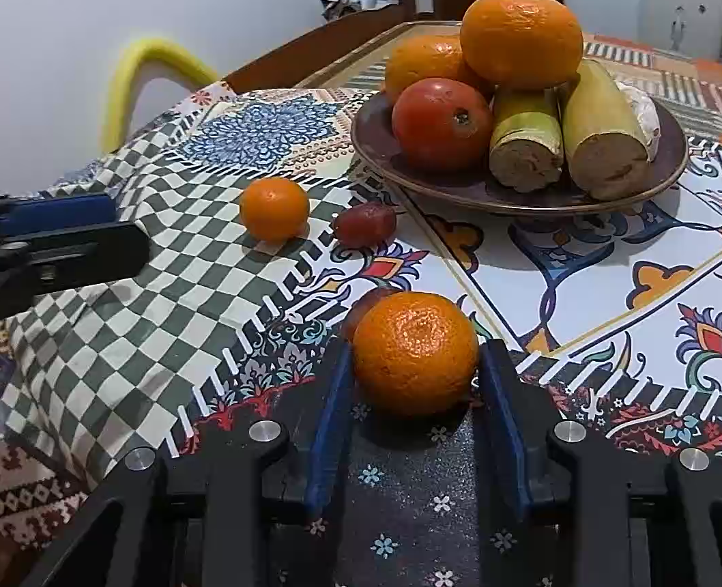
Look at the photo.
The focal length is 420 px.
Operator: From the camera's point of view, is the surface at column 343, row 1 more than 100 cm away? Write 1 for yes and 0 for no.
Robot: 1
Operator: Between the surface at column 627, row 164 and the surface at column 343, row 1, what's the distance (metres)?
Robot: ~1.918 m
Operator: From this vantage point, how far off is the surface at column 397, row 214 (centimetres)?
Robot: ~20.4 cm
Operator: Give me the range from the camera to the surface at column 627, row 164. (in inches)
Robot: ~5.4 in
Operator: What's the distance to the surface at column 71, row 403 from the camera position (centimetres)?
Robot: ~15.2 cm
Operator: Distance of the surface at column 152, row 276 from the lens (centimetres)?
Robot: ~20.7 cm
